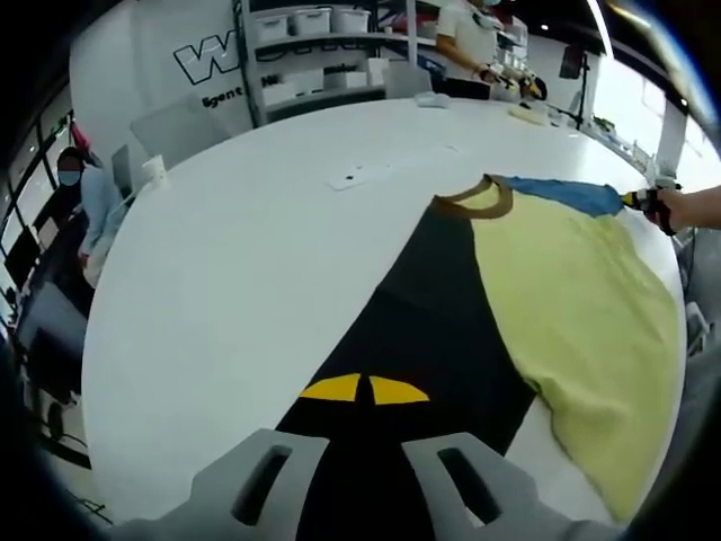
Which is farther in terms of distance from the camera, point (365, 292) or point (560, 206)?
point (560, 206)

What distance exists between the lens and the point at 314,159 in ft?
1.241

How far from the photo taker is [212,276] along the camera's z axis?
210mm

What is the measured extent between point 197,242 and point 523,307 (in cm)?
36.0

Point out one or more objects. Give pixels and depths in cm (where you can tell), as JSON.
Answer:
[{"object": "brown collar", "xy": [475, 201], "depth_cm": 26.0}, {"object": "small paper slip", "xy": [355, 175], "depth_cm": 32.3}, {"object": "white cup", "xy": [151, 169]}, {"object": "blue sleeve", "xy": [563, 192], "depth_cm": 29.6}, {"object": "white table", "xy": [248, 259], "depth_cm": 22.2}]

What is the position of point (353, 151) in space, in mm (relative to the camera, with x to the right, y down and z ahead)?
(-22, -211, 390)

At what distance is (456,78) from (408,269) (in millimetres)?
1528

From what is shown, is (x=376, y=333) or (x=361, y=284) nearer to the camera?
(x=376, y=333)

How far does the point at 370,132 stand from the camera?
1.536ft

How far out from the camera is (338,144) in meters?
0.422

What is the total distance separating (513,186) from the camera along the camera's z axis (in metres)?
0.286

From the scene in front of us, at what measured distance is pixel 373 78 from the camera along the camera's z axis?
1.671 meters

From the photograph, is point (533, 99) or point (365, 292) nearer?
point (365, 292)

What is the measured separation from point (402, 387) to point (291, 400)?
0.083 meters

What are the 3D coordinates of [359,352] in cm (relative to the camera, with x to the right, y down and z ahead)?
(-0.4, 5.5, 15.4)

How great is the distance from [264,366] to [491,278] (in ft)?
0.634

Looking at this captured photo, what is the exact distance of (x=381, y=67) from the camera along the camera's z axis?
1.621 m

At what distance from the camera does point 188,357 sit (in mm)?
150
